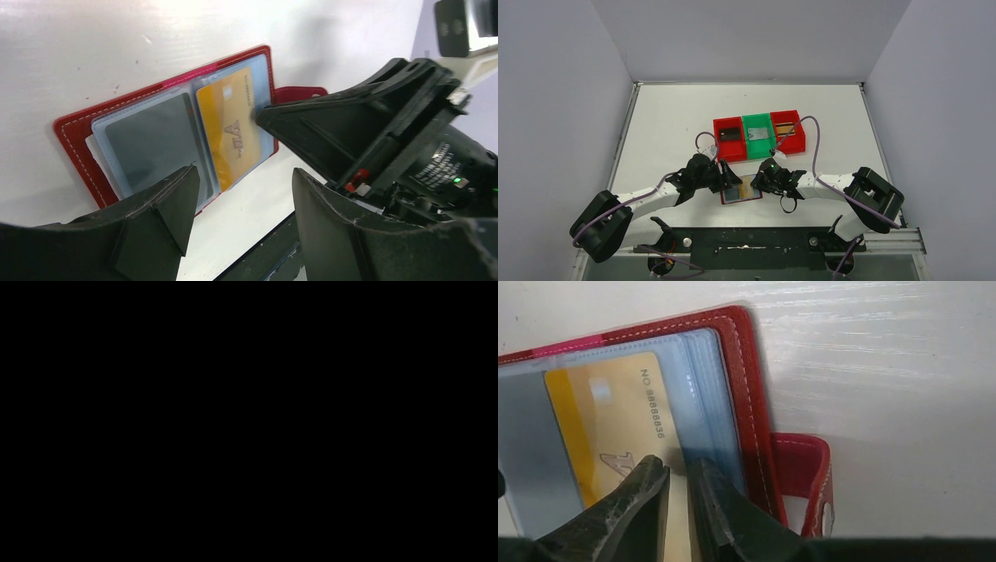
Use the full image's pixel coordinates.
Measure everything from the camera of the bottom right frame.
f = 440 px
- In the left-right direction, how far is the gold card at pixel 604,426 from the fingers? Roughly is fine.
- left: 0.03 metres
- Let me know the depth of the gold card at pixel 604,426. Roughly is fine.
- approx. 0.17 metres
